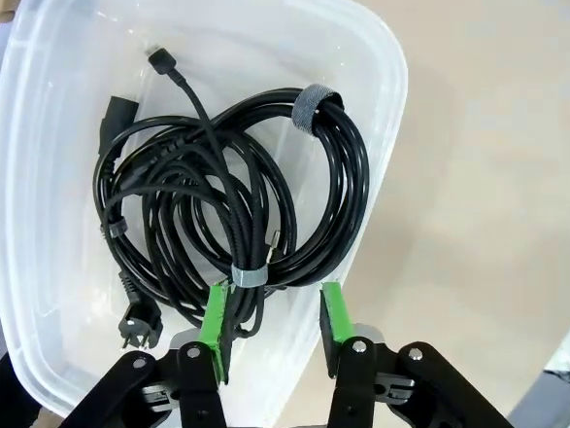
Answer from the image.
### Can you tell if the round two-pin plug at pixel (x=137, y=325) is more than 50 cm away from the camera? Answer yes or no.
no

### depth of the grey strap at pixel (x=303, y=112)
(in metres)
Around 0.152 m.

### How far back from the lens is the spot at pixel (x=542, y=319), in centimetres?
Somewhere near 32.0 cm.

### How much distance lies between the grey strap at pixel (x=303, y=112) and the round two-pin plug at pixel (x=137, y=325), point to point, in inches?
I get 8.4 in.

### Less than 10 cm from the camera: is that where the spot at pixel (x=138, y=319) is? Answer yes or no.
no

